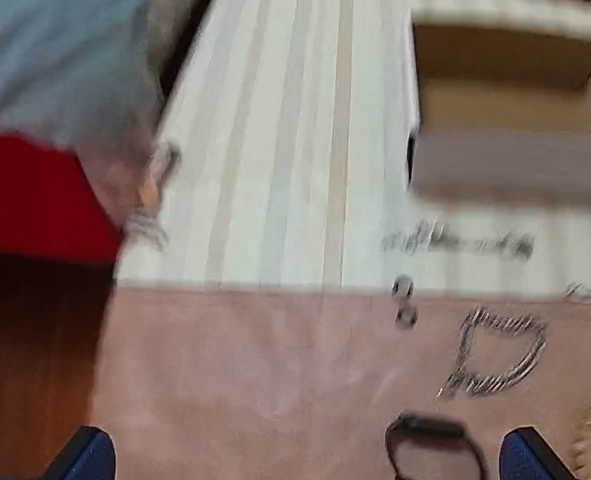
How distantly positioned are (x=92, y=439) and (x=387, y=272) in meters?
0.250

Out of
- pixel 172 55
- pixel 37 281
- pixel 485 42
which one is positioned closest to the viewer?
pixel 485 42

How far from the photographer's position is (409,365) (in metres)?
0.288

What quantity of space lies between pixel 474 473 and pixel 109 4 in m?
0.491

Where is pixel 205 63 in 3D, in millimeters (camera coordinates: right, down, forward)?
(-88, -176, 435)

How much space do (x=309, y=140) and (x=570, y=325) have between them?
0.243 m

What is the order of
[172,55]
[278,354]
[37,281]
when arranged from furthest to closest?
[37,281] → [172,55] → [278,354]

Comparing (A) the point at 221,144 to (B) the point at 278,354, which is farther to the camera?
(A) the point at 221,144

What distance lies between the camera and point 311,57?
0.415 m

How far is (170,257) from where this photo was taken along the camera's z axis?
13.73 inches

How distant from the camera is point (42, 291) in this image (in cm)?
86.2

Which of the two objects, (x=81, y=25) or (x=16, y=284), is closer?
(x=81, y=25)

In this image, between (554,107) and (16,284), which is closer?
(554,107)

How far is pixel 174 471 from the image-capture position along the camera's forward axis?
0.917ft

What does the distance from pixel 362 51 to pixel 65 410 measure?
2.520ft

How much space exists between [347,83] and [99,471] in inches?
14.52

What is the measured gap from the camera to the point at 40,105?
37.1 cm

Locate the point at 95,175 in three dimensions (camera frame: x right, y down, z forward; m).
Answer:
(-0.224, -0.076, 0.489)

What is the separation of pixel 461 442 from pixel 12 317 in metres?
0.919

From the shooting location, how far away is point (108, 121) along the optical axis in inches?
16.42

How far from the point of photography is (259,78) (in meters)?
0.413

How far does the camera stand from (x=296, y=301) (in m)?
0.319

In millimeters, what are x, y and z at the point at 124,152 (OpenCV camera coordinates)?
(-180, -95, 466)
